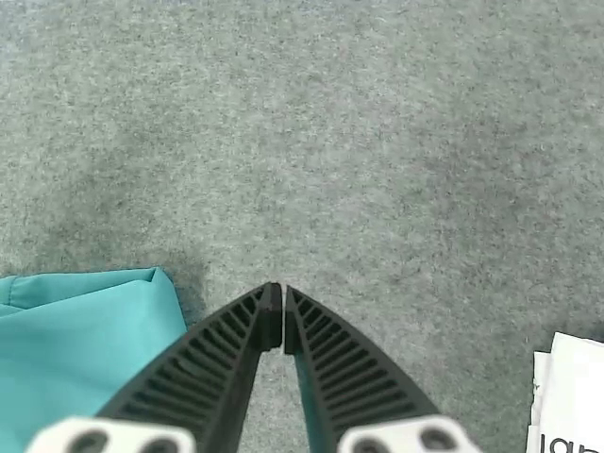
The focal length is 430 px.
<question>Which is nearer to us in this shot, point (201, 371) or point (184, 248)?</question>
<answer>Point (201, 371)</answer>
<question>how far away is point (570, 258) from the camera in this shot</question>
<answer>30.5 cm</answer>
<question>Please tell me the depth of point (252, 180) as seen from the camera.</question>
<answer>33.9 cm</answer>
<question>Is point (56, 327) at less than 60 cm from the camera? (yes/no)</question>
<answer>Yes</answer>
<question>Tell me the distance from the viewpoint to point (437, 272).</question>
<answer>31.1 cm</answer>
